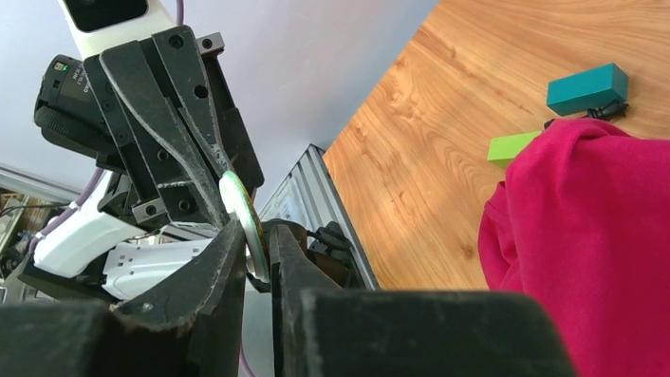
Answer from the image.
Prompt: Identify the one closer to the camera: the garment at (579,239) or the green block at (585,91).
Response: Should be the garment.

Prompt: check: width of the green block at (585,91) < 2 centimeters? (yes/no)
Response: No.

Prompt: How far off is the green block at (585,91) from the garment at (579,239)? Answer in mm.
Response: About 191 millimeters, straight-line.

